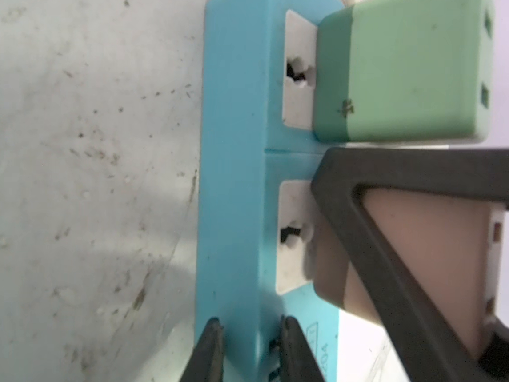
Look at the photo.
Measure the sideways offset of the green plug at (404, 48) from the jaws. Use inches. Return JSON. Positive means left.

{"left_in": -1.7}

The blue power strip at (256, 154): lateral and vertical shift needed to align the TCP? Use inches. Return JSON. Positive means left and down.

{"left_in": -0.1, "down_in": -2.0}

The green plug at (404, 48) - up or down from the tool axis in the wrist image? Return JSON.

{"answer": "up"}

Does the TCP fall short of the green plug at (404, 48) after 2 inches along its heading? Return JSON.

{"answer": false}

